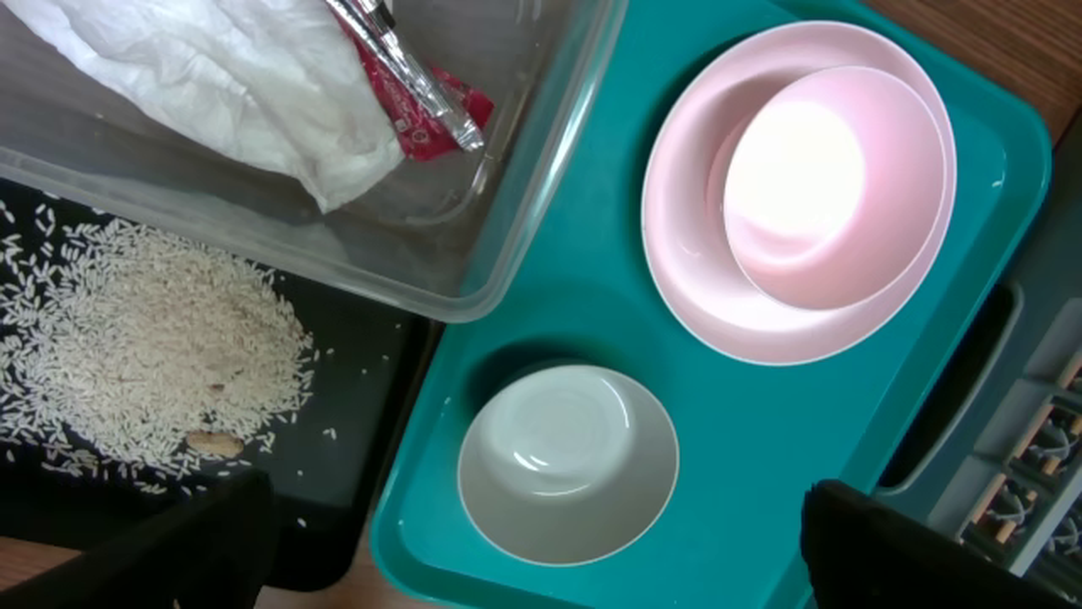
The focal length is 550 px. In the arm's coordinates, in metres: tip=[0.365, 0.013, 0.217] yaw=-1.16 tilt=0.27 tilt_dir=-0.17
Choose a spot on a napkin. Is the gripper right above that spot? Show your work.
Napkin: pixel (220, 85)
Spot straight below the gripper: (482, 276)
Error right in the image ≈ -0.112 m
Error up in the image ≈ 0.093 m
Image right, in the arm's axes = (cos(yaw), sin(yaw)) = (cos(-1.16), sin(-1.16)) = (0.399, -0.917)
Image up, in the arm's axes = (-sin(yaw), cos(yaw)) = (0.917, 0.399)
Move = error right × image right + error up × image up = -0.112 × (0.399, -0.917) + 0.093 × (0.917, 0.399) = (0.041, 0.140) m
New position = tip + move = (0.365, 0.013) + (0.041, 0.140) = (0.406, 0.153) m
Length of the move = √(0.041² + 0.140²) = 0.146 m
Lined up (within 0.02 m)? 0.146 ≥ 0.02, so no
